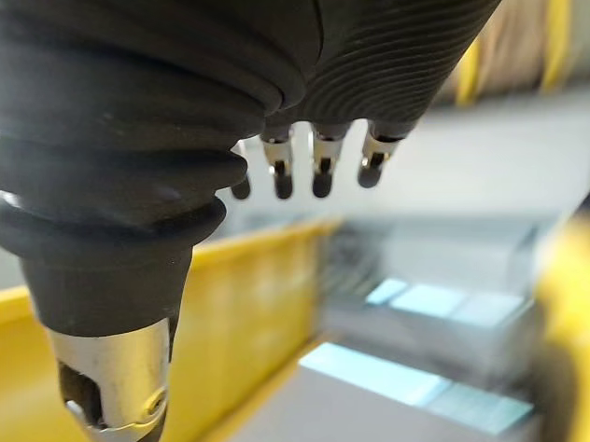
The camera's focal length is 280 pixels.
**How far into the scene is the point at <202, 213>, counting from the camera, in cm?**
Roughly 7.0 centimeters.

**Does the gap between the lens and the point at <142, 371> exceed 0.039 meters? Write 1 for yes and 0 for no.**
1

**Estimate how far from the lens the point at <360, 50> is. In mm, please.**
Roughly 77 millimeters.

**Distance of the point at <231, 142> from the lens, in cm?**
Roughly 6.8 centimeters.

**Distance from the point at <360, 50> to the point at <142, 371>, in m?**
Roughly 0.106 meters.

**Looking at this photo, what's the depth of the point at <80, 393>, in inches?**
Roughly 2.7 inches.

